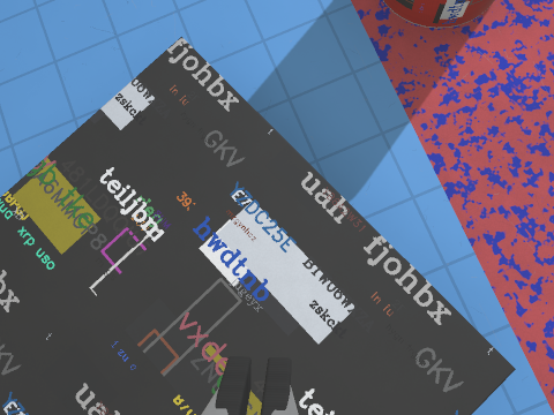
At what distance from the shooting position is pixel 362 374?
0.22 m

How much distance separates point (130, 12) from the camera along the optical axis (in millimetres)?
302

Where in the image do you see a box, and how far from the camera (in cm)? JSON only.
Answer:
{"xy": [188, 276], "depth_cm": 23.8}

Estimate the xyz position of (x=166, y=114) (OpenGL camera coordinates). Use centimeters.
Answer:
(-5.5, 4.7, -25.4)

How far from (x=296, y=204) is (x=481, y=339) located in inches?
4.06

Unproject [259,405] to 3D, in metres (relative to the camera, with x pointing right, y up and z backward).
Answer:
(-0.008, -0.088, -0.224)

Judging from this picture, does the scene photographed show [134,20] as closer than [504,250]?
No

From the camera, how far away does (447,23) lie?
273mm

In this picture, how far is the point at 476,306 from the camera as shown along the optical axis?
0.25 metres

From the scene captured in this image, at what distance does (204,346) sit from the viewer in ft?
0.76

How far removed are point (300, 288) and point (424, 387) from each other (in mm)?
69

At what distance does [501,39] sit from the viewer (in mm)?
277

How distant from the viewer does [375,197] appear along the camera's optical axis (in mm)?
267

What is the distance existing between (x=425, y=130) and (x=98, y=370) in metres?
0.20

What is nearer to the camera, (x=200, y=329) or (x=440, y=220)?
(x=200, y=329)

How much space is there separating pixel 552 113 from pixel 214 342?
0.21m

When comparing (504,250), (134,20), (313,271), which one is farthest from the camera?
(134,20)

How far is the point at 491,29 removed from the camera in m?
0.28
